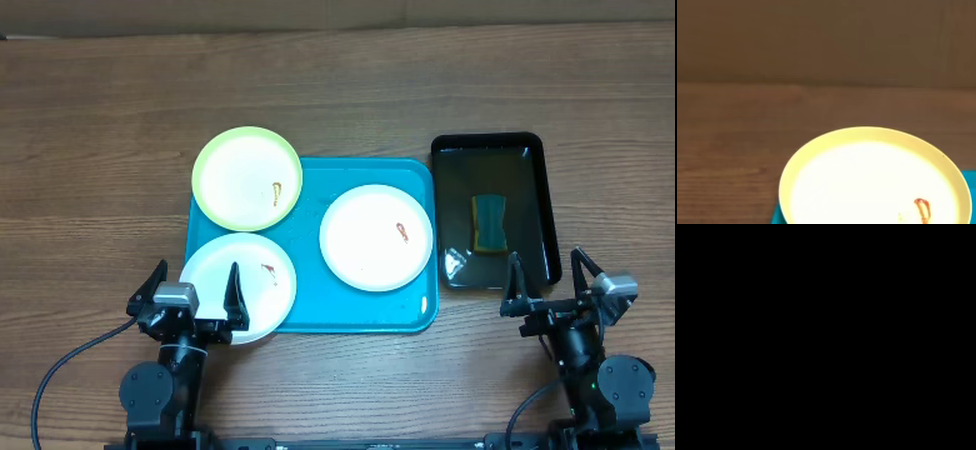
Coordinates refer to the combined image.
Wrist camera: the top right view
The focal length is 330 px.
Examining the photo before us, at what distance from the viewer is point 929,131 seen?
1.562ft

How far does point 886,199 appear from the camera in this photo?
33.4cm

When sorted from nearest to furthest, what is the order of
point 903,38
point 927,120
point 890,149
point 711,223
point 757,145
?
point 711,223
point 890,149
point 757,145
point 927,120
point 903,38

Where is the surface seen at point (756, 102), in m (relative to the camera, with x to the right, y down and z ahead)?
(-0.111, -0.015, 0.558)

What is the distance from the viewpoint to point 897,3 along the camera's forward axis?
546 millimetres

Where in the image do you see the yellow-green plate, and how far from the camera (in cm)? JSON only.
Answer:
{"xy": [875, 201], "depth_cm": 33.3}

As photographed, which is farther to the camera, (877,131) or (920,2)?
(920,2)

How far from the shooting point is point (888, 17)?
55.8 cm

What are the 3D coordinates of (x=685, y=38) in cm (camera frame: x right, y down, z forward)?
(-23.5, -12.3, 59.9)

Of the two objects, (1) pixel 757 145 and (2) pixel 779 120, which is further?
(2) pixel 779 120

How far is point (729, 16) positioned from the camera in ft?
1.882

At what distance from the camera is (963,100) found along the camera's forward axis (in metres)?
0.569

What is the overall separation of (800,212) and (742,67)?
0.372 m

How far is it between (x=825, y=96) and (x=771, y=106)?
0.093 metres

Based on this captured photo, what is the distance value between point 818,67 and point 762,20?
12.0cm

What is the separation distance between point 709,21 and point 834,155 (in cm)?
34.9

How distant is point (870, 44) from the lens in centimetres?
58.3

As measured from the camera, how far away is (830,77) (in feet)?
2.024
